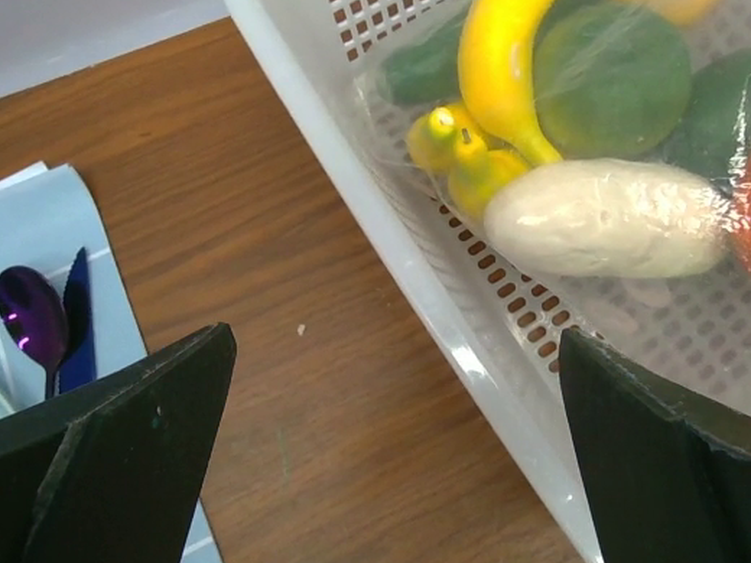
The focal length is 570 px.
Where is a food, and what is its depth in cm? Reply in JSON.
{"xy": [613, 67], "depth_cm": 24.9}
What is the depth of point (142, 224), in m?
0.321
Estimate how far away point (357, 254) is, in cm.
31.7
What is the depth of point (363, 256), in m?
0.317
